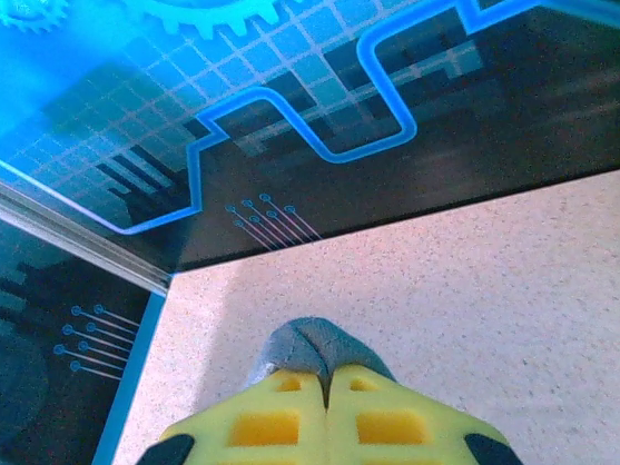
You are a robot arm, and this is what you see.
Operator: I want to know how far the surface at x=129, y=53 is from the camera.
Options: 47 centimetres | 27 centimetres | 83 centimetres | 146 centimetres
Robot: 47 centimetres
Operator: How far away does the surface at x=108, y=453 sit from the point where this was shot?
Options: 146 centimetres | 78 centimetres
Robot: 78 centimetres
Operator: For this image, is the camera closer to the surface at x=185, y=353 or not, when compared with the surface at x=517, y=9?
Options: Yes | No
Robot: No
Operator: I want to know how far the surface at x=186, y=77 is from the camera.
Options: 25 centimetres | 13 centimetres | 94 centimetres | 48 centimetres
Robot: 48 centimetres
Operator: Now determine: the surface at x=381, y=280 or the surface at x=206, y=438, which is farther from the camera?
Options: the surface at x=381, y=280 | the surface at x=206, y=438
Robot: the surface at x=381, y=280
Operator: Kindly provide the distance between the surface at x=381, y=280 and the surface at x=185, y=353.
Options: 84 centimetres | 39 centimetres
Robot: 39 centimetres
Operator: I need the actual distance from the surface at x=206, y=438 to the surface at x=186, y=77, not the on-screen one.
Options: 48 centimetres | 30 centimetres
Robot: 48 centimetres
